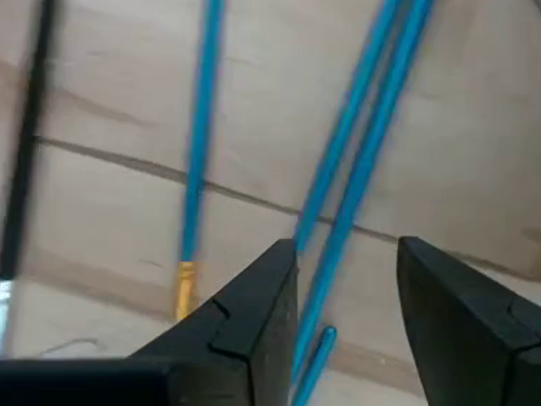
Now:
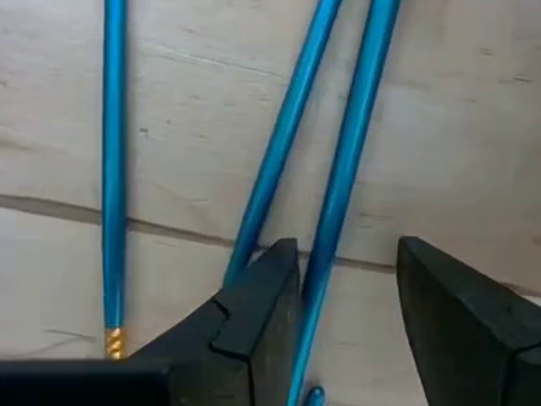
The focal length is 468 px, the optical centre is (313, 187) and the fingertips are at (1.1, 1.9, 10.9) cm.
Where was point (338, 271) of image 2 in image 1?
[356, 238]
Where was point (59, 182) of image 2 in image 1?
[159, 149]
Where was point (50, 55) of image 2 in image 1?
[163, 55]
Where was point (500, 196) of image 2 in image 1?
[495, 193]
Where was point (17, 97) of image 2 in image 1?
[137, 84]
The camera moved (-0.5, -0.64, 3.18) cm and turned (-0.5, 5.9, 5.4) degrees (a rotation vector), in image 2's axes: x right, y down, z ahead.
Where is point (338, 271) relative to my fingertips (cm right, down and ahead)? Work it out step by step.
Match in image 1: (356, 238)
Lens distortion: small
With the camera's turn undone = (356, 238) rotated by (0.5, -5.9, -5.4) degrees = (312, 232)
Parallax in y = 232 - 271 = -39 px
Pixels from centre = 232 - 187 = 45 px
Depth = (focal length * move down - pixels from centre * move ahead) / parallax = (468 * (-0.64) - 45 * 3.18) / (-39) = (-299.52 - 143.1) / (-39) = -442.62 / (-39) = 11.3 cm
Right of the camera = (x - centre x) * depth / focal length = (338 - 313) * 11.3 / 468 = 0.6 cm
Down from the camera = (y - centre y) * depth / focal length = (271 - 187) * 11.3 / 468 = 2.0 cm
From the fingertips = (right, down, depth) - fingertips = (0.6, 2.0, 11.3) - (1.1, 1.9, 10.9) = (-0.5, 0.1, 0.4) cm
Between the fingers? yes
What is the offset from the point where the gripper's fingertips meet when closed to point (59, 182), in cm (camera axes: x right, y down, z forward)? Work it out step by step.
Match in image 1: (159, 149)
Lens distortion: small
With the camera's turn undone = (159, 149) rotated by (0.5, -5.9, -5.4) degrees = (100, 161)
Parallax in x = 100 - 59 = 41 px
Pixels from centre = 100 - 313 = -213 px
Depth = (focal length * move right - pixels from centre * move ahead) / parallax = (468 * (-0.5) - (-213) * 3.18) / 41 = (-234 - (-677.34)) / 41 = 443.34 / 41 = 10.8 cm
Right of the camera = (x - centre x) * depth / focal length = (59 - 313) * 10.8 / 468 = -5.9 cm
Down from the camera = (y - centre y) * depth / focal length = (182 - 187) * 10.8 / 468 = -0.1 cm
From the fingertips = (right, down, depth) - fingertips = (-5.9, -0.1, 10.8) - (1.1, 1.9, 10.9) = (-7.0, -2.0, -0.1) cm
Between the fingers? no
